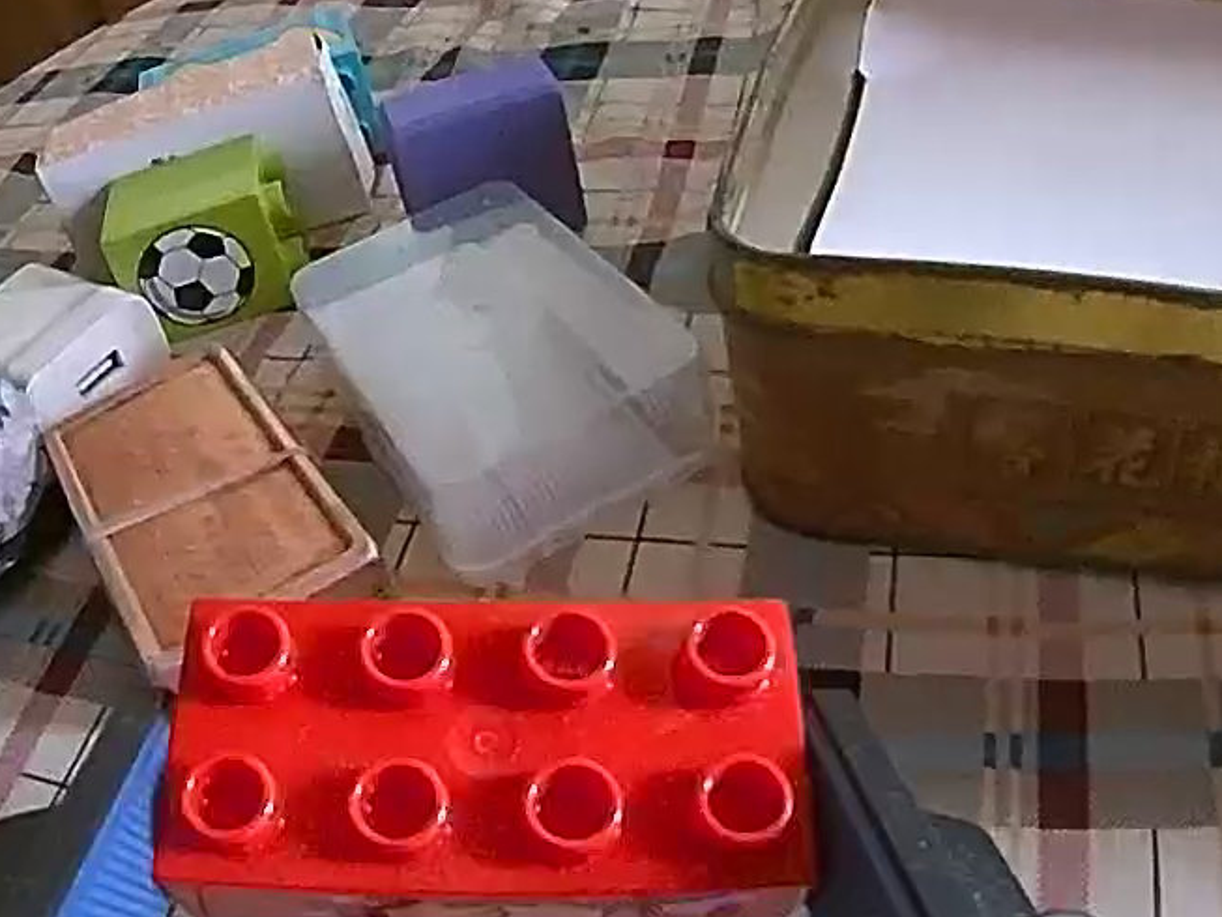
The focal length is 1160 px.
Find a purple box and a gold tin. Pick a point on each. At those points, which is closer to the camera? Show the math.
Purple box: pixel (483, 122), depth ~ 24.0 cm
Gold tin: pixel (972, 410), depth ~ 15.1 cm
Compare the depths: 15.1 < 24.0
Answer: gold tin
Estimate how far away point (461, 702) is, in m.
0.108
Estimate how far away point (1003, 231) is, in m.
0.215
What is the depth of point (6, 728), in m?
0.187
